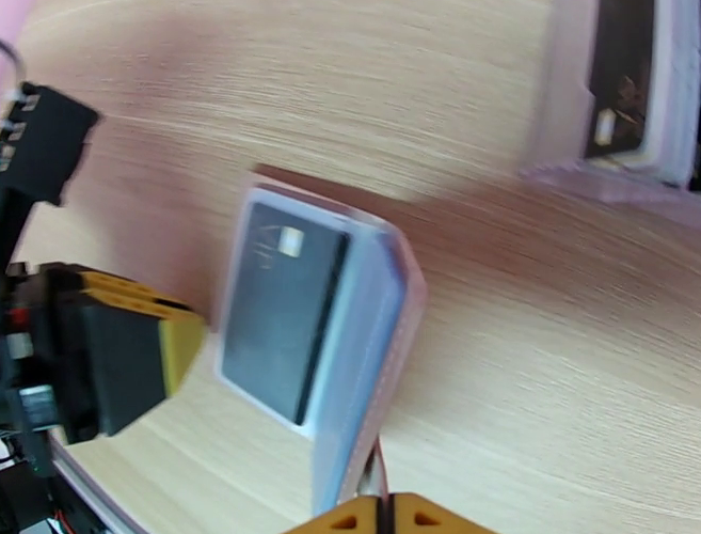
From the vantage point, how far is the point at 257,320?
198 mm

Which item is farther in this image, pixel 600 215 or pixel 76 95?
pixel 76 95

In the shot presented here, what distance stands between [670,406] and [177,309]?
220mm

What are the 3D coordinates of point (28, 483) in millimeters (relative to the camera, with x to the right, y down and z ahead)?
(-311, 195, 293)

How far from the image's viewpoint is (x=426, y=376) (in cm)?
17.7

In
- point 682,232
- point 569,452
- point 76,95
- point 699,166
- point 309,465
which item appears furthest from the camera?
point 76,95

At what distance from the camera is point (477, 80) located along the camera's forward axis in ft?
0.537

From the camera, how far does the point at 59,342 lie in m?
0.147

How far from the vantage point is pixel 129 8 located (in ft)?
0.821

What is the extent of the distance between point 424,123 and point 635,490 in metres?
0.179

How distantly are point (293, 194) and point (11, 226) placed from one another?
0.425ft

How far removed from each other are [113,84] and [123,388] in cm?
20.7

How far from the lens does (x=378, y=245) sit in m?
0.162

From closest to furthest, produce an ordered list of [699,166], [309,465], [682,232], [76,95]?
1. [699,166]
2. [682,232]
3. [309,465]
4. [76,95]

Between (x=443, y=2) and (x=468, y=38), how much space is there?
2.3 cm

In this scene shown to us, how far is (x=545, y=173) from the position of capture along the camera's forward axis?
15.4 cm

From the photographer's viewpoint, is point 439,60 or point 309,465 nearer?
point 439,60

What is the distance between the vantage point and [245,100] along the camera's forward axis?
207 millimetres

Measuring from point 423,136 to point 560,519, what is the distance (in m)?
0.174

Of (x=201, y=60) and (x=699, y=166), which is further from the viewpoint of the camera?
(x=201, y=60)

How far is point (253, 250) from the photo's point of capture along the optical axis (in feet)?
0.643

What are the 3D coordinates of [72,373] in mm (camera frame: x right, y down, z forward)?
(-113, 41, 150)

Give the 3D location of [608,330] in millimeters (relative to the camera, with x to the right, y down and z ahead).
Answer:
(97, 23, 148)
